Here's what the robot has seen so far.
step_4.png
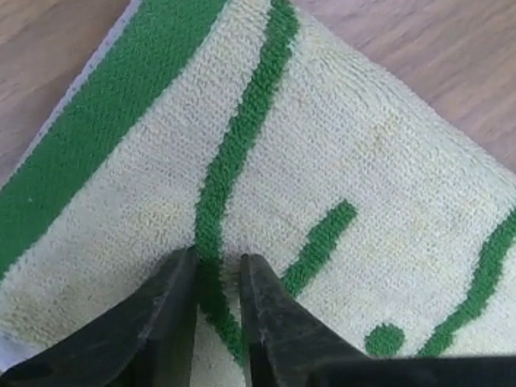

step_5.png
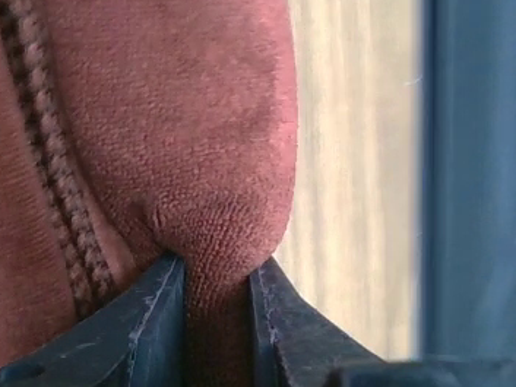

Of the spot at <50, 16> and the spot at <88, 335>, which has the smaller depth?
the spot at <88, 335>

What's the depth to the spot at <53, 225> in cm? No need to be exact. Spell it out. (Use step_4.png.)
fourteen centimetres

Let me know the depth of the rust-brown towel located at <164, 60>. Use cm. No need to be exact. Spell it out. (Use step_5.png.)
twelve centimetres

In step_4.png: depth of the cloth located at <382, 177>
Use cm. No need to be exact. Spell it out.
sixteen centimetres

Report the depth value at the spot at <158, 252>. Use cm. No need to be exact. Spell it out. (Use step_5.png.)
thirteen centimetres

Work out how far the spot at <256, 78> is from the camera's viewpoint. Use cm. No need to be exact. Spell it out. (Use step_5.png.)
twelve centimetres

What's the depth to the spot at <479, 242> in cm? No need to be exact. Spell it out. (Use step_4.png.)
seventeen centimetres

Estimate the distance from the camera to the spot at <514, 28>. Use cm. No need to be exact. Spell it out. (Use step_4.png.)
seventeen centimetres

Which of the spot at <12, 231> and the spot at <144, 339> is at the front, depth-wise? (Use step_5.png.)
the spot at <144, 339>

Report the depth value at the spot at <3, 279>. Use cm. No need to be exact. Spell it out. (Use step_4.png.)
thirteen centimetres

